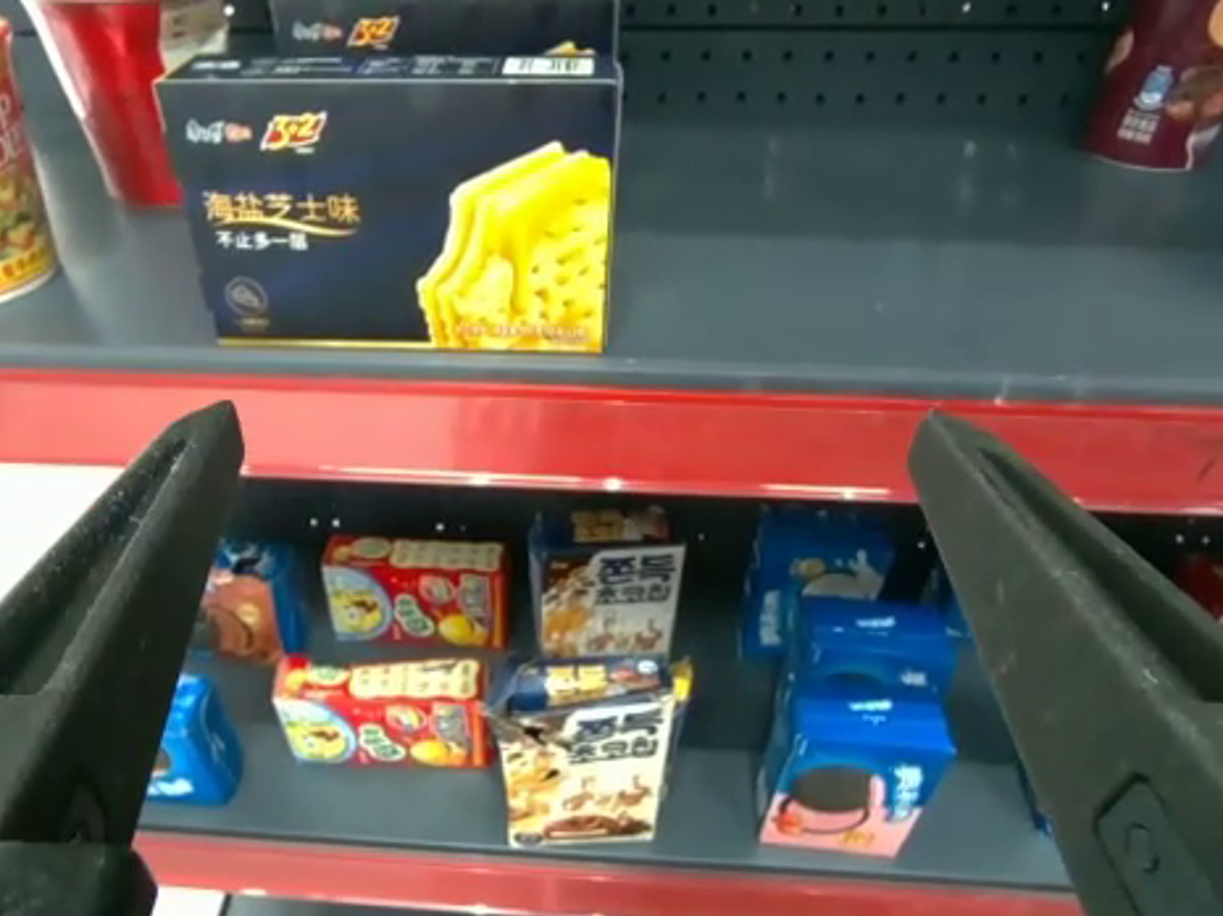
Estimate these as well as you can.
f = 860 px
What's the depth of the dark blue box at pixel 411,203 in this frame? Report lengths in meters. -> Maybe 0.316 meters.
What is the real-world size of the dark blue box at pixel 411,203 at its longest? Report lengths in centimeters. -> 16.0 centimeters end to end.
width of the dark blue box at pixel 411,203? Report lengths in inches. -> Around 4.1 inches across.
